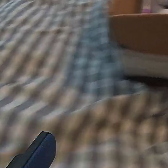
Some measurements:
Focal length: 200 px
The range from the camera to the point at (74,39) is 28 cm.
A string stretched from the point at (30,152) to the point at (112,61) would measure 18 cm.
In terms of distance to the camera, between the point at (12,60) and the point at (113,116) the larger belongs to the point at (12,60).
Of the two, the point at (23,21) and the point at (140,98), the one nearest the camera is the point at (140,98).
